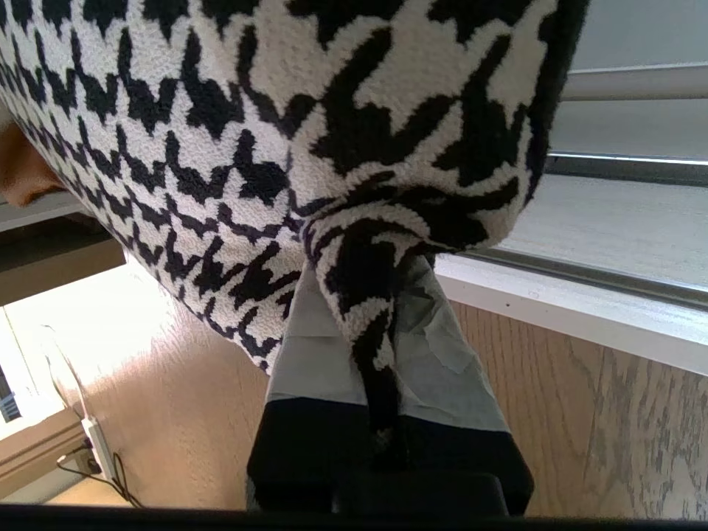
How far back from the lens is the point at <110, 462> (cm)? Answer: approximately 115.0 centimeters
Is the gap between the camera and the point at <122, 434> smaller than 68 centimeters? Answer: no
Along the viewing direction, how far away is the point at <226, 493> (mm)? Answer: approximately 721 millimeters
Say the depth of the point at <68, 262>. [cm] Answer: approximately 60.9 centimeters
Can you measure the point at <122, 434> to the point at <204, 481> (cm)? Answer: approximately 37.6 centimeters
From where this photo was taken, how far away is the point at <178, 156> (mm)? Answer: approximately 123 millimeters
